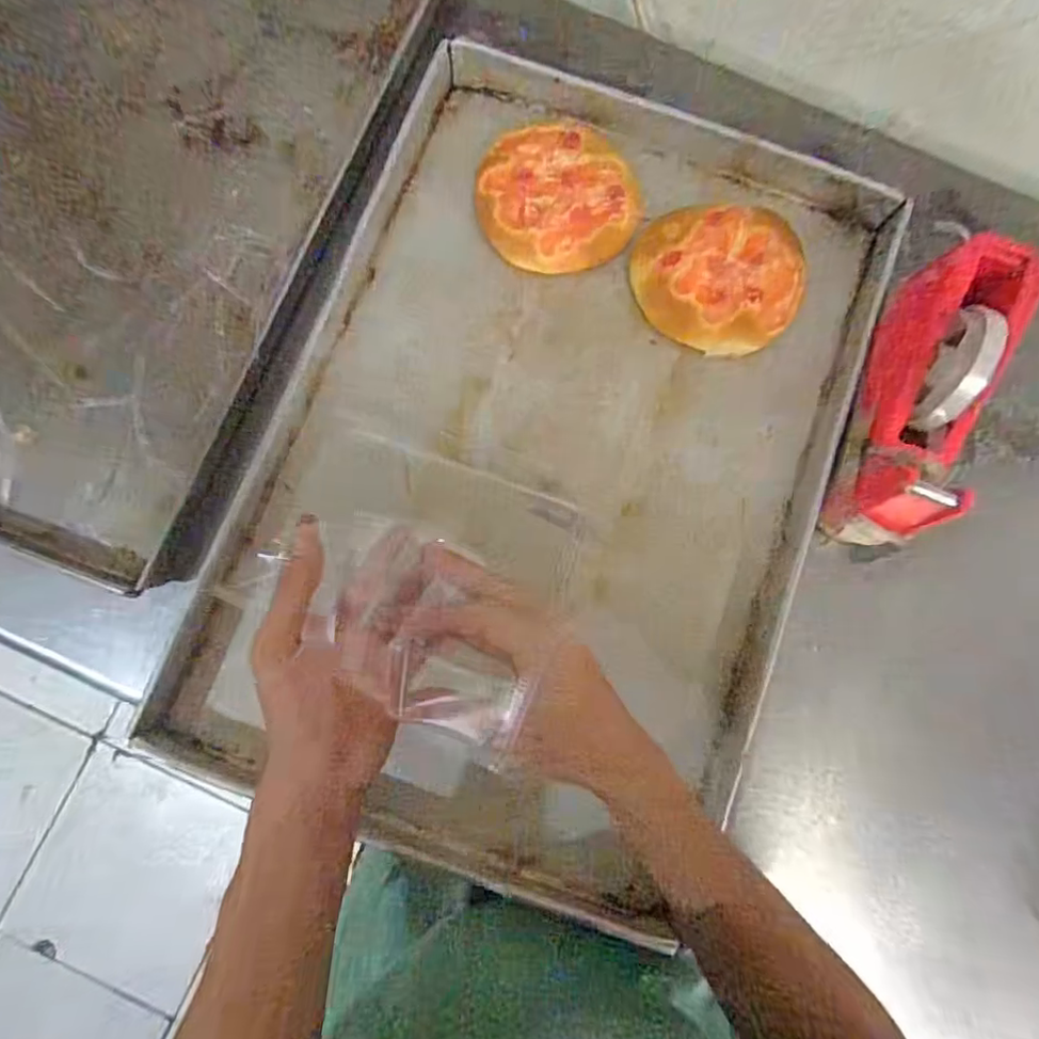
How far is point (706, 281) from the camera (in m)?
0.488
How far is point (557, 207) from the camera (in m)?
0.498
